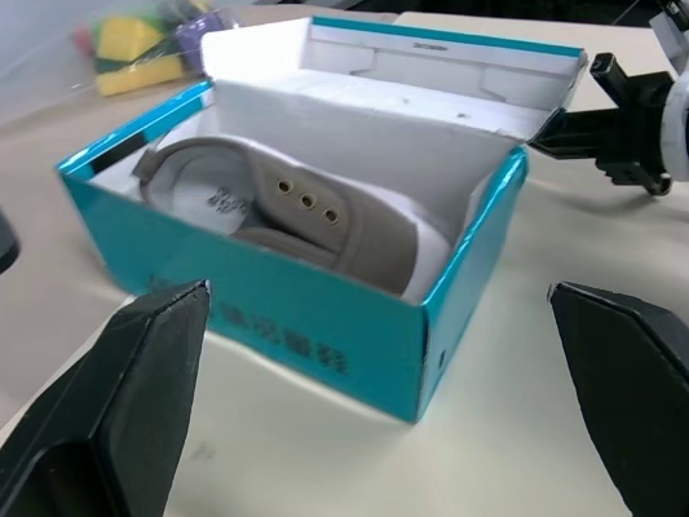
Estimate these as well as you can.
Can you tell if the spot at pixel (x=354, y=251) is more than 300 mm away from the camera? No.
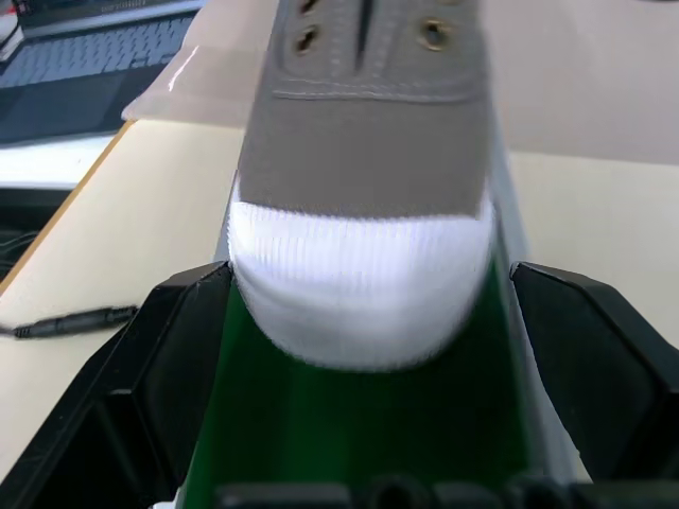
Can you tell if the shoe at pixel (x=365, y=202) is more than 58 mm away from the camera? Yes.
